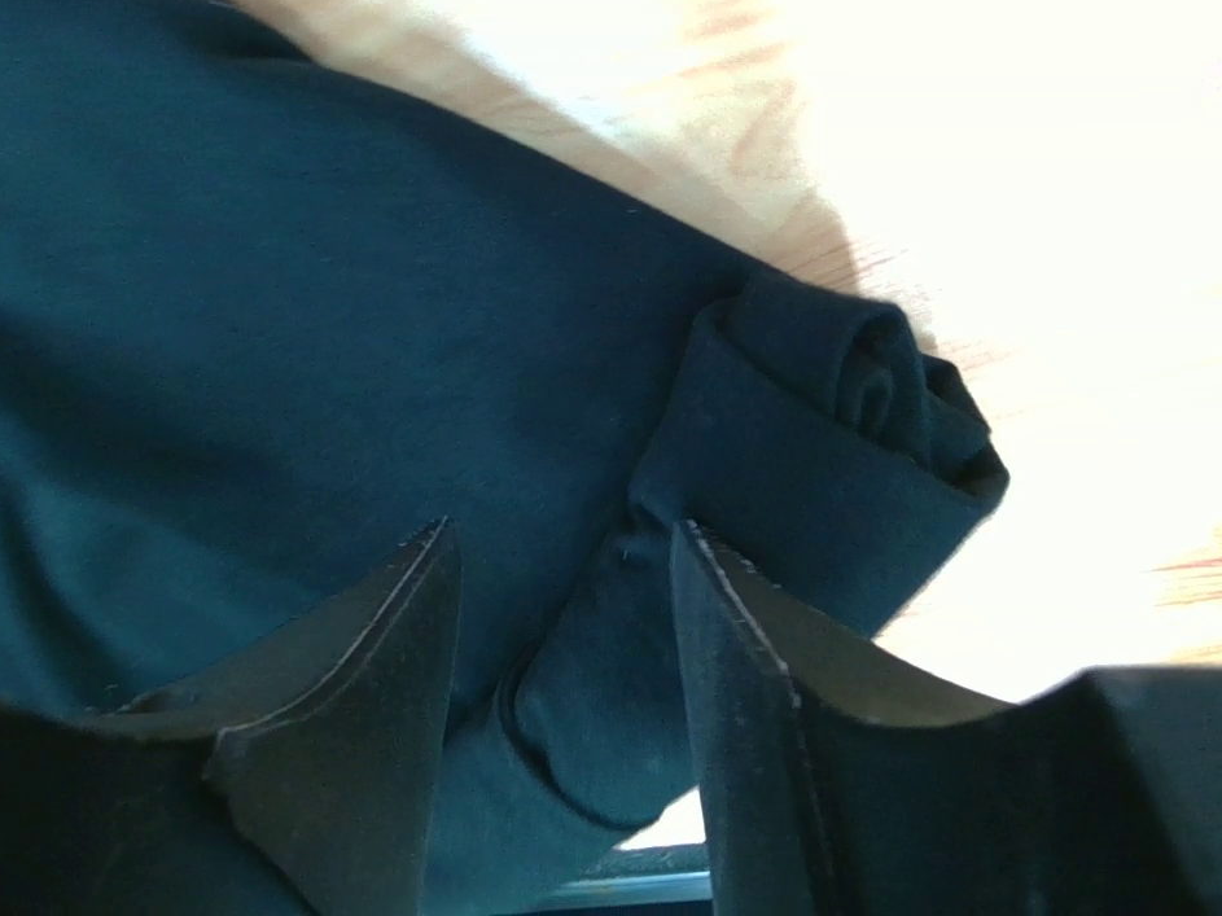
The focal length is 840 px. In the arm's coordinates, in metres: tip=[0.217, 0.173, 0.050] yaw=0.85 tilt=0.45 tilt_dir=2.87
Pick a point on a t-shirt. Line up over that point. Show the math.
T-shirt: at (237, 275)
Spot straight below the gripper: (593, 471)
Gap right in the image ≈ -0.074 m
Gap up in the image ≈ 0.037 m
Image right, in the arm's axes = (cos(yaw), sin(yaw)) = (cos(0.85), sin(0.85)) = (0.660, 0.751)
Image up, in the arm's axes = (-sin(yaw), cos(yaw)) = (-0.751, 0.660)
Move = gap right * image right + gap up * image up = -0.074 * (0.660, 0.751) + 0.037 * (-0.751, 0.660) = (-0.077, -0.031) m
New position = tip + move = (0.217, 0.173) + (-0.077, -0.031) = (0.140, 0.142) m
Distance to move = sqrt((-0.077)^2 + (-0.031)^2) = 0.083 m
Lined up before the move (within 0.02 m)? 0.083 >= 0.02, so no
